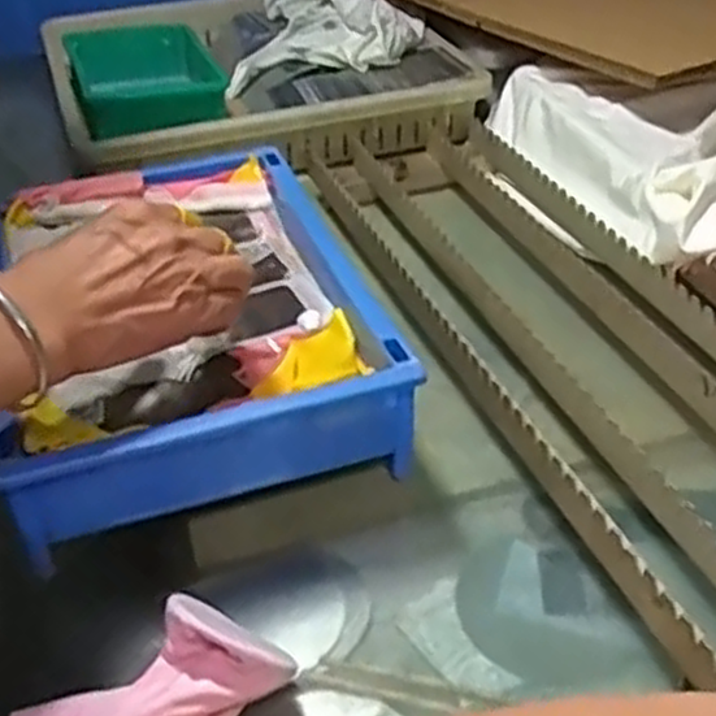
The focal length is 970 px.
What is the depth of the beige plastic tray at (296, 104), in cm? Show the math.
Edge pixels: (59, 112), (481, 69)
Physical size ≈ 44.3 cm
Size in pixels = √((481 − 59)² + (112 − 69)²) = 424 px
Depth = focal length × physical size ÷ size in pixels = 970 × 44.3 ÷ 424 = 101.3 cm
